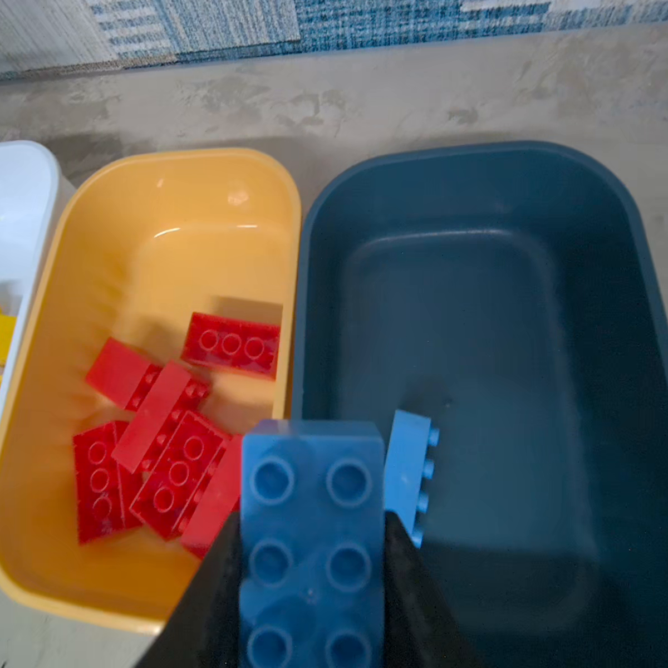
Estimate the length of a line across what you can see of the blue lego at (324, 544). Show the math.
Physical size ≈ 2.9 cm
Edge pixels: (242, 544), (382, 544)
Size in the image = 382 − 242 = 140 px
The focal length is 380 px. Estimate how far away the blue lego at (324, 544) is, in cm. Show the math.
Depth = focal length × physical size / size in the image = 380 × 2.9 / 140 = 7.9 cm
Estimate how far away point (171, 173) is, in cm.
25.5
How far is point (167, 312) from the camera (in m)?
0.286
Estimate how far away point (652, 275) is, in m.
0.169
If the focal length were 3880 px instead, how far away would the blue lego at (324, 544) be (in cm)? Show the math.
Depth = focal length × physical size / size in the image = 3880 × 2.9 / 140 = 80.4 cm
